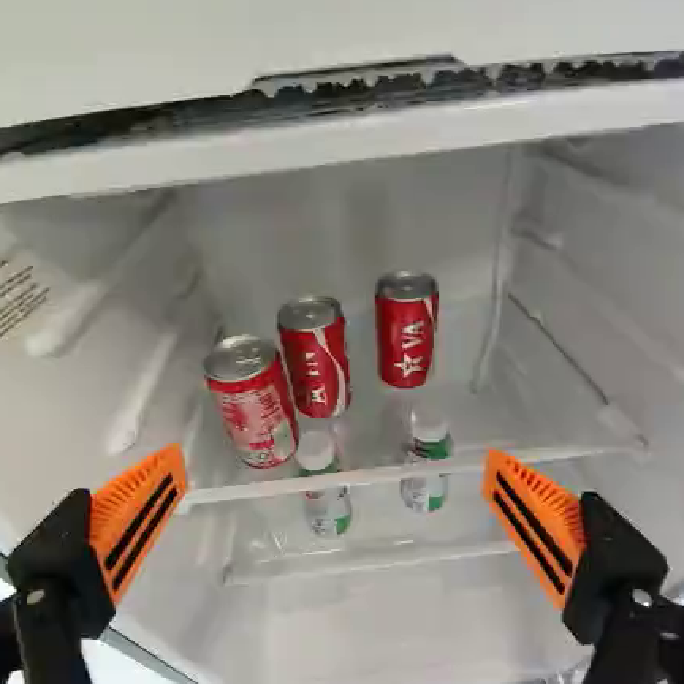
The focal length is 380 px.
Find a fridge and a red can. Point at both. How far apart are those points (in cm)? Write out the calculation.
Fridge: at (643, 195), depth: about 27.3 cm
Red can: at (312, 323), depth: about 30.6 cm
Offset in the image plane: about 26.1 cm
Depth offset = 30.6 - 27.3 = 3.3 cm
Total distance = sqrt(offset in the image plane^2 + depth offset^2) = sqrt(26.1^2 + 3.3^2) = 26.3 cm
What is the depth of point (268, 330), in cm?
52.5
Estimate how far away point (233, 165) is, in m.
0.164
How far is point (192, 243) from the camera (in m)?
0.426
